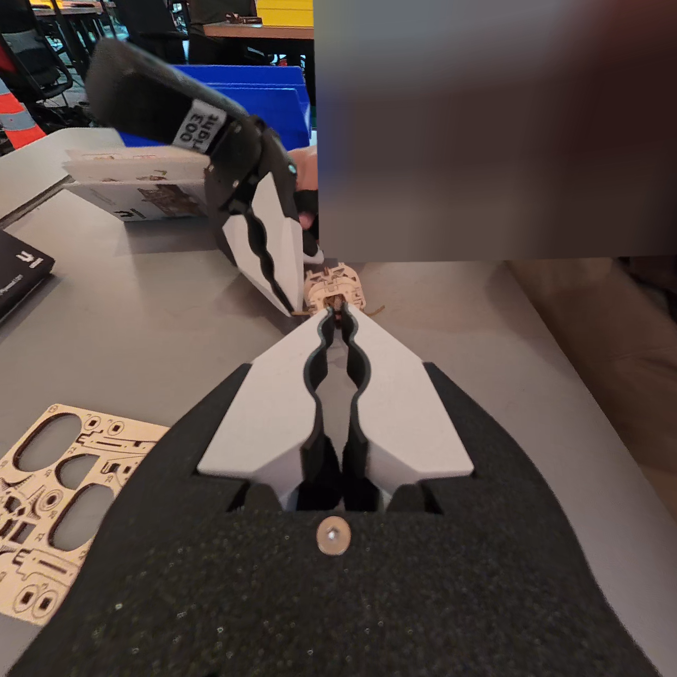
[request] Checking: how far is the surface at [509, 317] from the surface at [140, 40]?
[reply] 237.5 cm
[request] How far from the camera would you say the surface at [22, 596] is?
[reply] 12.9 cm
[request] Give me the depth of the surface at [35, 263].
[reply] 26.1 cm
[request] Tell me which of the surface at [145, 319] and the surface at [153, 270] sits nearer to the lens.
[reply] the surface at [145, 319]
